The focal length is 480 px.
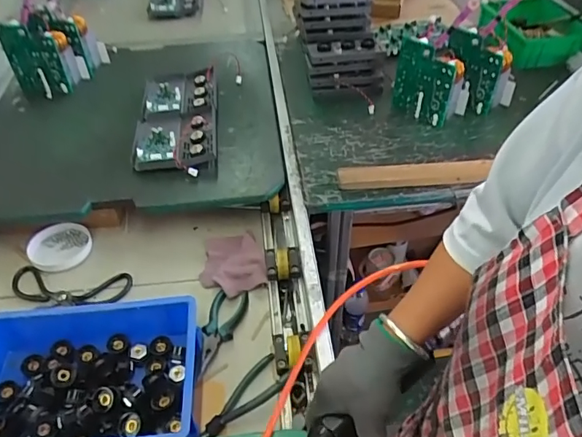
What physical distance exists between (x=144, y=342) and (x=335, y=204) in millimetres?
370

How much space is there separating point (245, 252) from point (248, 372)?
207mm

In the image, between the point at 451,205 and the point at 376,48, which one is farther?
the point at 376,48

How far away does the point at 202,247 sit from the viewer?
33.21 inches

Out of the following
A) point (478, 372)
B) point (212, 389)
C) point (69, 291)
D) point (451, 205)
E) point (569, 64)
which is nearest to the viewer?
point (478, 372)

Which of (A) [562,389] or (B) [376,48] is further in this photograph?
(B) [376,48]

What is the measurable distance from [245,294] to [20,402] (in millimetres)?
331

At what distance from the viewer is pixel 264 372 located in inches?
26.62

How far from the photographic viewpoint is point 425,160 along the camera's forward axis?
875mm

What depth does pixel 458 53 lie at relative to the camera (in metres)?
0.939

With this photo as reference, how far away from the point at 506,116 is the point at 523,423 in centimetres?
90.0

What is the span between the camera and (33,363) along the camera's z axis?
0.672 metres

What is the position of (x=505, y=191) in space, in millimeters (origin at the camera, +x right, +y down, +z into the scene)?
(181, -23, 404)

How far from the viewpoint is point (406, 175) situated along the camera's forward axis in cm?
82.6

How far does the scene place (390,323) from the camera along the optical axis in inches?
17.91

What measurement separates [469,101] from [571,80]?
65.4 centimetres

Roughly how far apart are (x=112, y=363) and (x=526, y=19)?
1.224 meters

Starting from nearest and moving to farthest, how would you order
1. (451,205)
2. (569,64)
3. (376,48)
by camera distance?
1. (451,205)
2. (376,48)
3. (569,64)

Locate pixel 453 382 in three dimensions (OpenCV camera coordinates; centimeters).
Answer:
(10.8, 10.8, 31.6)

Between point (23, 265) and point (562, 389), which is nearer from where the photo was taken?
point (562, 389)

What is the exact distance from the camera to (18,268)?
0.798m

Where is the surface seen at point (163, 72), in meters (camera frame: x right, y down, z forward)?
(-0.284, -0.325, 1.067)

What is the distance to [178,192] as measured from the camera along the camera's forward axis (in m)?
0.822
